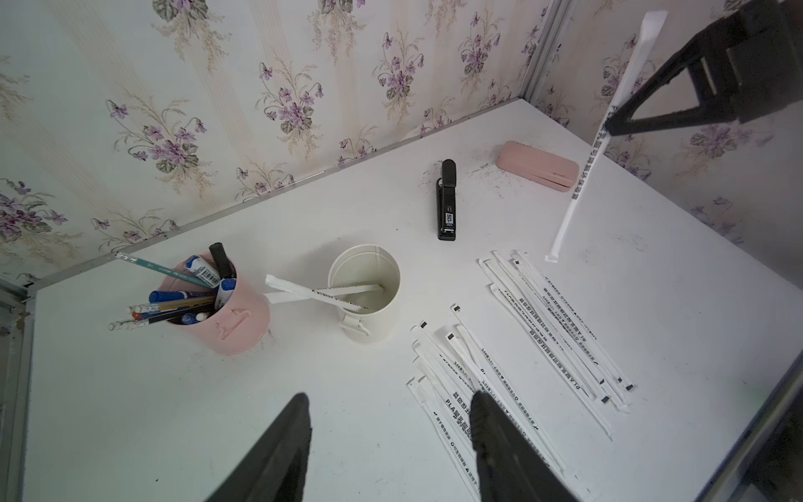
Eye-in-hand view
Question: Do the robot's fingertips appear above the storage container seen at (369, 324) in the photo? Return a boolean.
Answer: False

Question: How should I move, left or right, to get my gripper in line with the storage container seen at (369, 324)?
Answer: Left

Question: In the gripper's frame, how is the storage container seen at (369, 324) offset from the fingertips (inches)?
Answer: Left: 1.3 inches, down: 5.9 inches, forward: 8.3 inches

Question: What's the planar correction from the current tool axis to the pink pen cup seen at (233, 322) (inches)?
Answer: Left: 8.0 inches, down: 5.9 inches

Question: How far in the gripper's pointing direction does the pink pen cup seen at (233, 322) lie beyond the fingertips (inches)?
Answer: 8.4 inches

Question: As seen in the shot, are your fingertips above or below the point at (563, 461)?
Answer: Above

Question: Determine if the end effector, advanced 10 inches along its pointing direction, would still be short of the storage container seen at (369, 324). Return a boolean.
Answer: False

